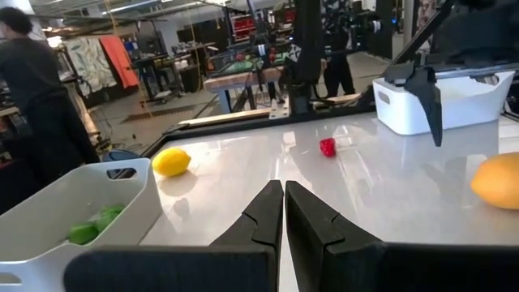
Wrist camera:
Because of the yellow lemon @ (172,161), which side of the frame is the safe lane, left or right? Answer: right
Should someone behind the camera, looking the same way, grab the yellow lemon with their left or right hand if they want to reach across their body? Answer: right
